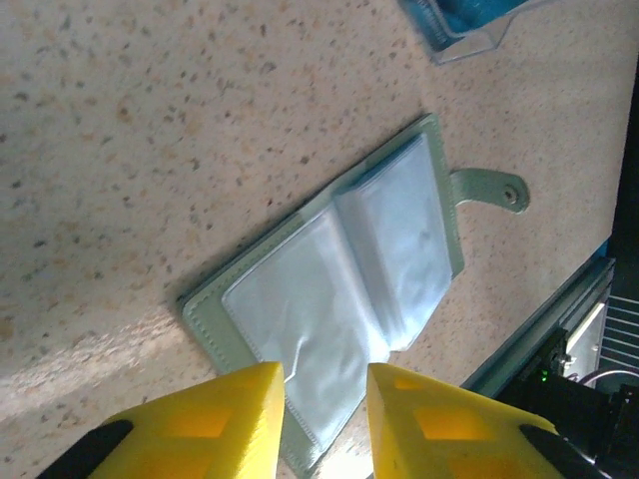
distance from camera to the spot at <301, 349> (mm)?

161

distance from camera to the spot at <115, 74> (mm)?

107

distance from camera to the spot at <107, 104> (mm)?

107

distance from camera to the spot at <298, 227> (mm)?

151

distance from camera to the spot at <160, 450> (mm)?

56

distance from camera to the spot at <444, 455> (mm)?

55

